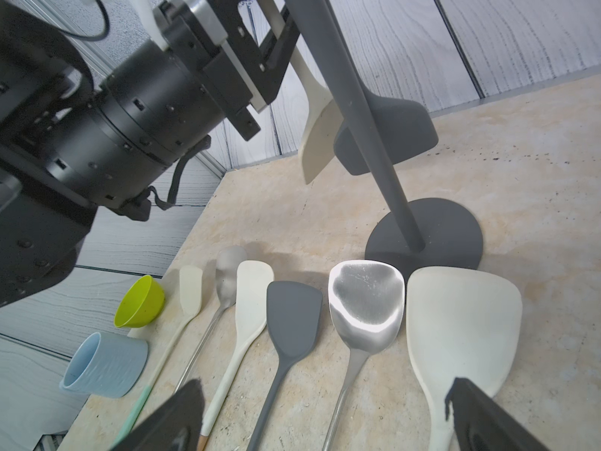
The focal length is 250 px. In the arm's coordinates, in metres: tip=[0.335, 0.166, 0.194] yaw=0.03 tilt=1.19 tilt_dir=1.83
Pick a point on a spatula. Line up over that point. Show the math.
Spatula: pixel (462, 304)
Spot straight below the gripper: (433, 423)
Gap right in the picture: about 0.049 m
Gap up in the picture: about 0.075 m
Picture right, in the arm's axes = (cos(yaw), sin(yaw)) = (cos(0.03), sin(0.03)) = (1.000, 0.030)
Picture up, in the arm's axes = (-sin(yaw), cos(yaw)) = (-0.030, 1.000)
Move = gap right * picture right + gap up * picture up = 0.049 * (1.000, 0.030) + 0.075 * (-0.030, 1.000) = (0.047, 0.076) m
Target = tip + move = (0.335, 0.166) + (0.047, 0.076) = (0.382, 0.242) m
Distance to move = sqrt(0.047^2 + 0.076^2) = 0.089 m
Lined up before moving (within 0.02 m)? 0.089 >= 0.02, so no
